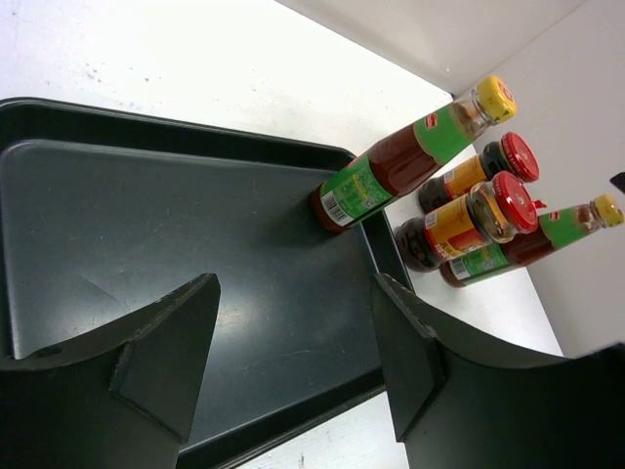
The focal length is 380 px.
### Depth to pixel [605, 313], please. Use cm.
roughly 63.0 centimetres

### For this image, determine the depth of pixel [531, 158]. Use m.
roughly 0.453 metres

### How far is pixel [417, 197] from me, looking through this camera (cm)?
roughly 52.1 centimetres

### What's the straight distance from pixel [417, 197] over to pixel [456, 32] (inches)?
roughly 14.1 inches

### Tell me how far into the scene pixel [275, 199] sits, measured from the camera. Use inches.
roughly 14.0 inches

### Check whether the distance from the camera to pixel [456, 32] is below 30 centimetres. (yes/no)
no

